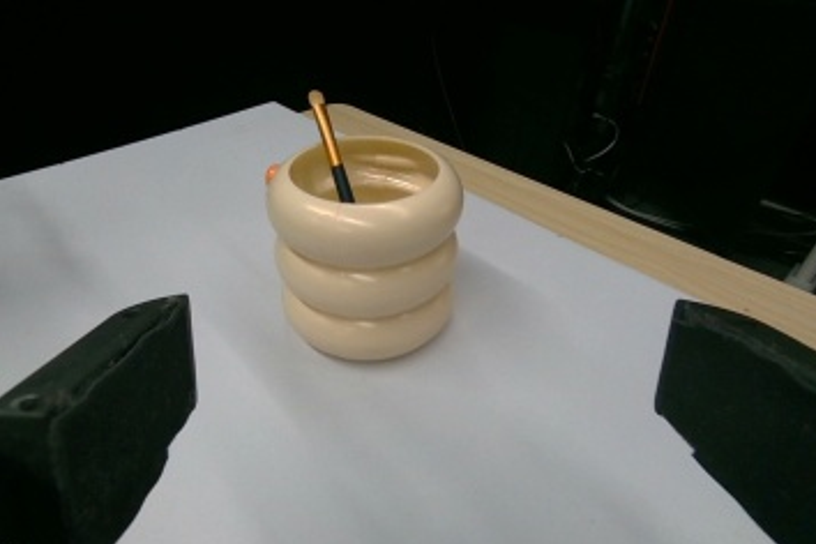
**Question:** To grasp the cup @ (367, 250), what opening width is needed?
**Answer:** around 9.6 centimeters

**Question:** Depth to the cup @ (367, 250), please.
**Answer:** around 22.9 centimeters

